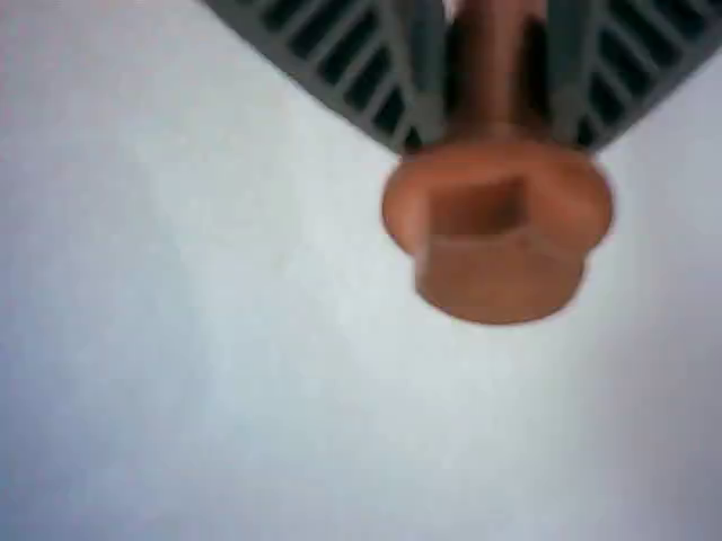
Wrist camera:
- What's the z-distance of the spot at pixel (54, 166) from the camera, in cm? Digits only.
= 15.8
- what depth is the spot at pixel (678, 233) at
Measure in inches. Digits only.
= 6.3
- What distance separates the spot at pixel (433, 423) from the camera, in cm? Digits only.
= 19.1
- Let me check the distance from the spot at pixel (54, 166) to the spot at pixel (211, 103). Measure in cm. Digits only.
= 5.4
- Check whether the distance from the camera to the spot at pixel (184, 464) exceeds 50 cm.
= no
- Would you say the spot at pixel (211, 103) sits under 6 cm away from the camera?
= no
